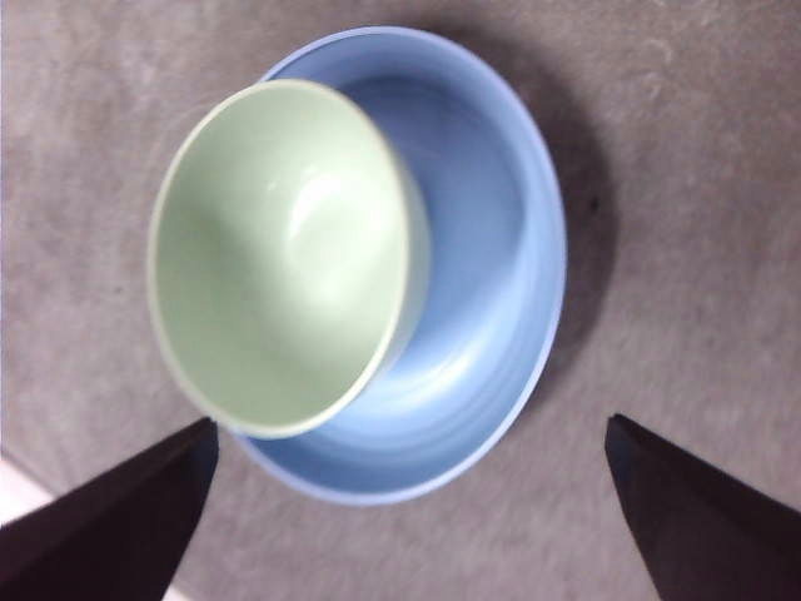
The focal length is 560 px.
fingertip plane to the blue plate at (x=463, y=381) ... 0.107 metres
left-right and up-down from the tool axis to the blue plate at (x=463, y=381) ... right: 0.022 metres; down: 0.048 metres
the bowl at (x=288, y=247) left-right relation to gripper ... left
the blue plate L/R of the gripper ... right
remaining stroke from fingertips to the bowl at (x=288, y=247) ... 0.173 metres
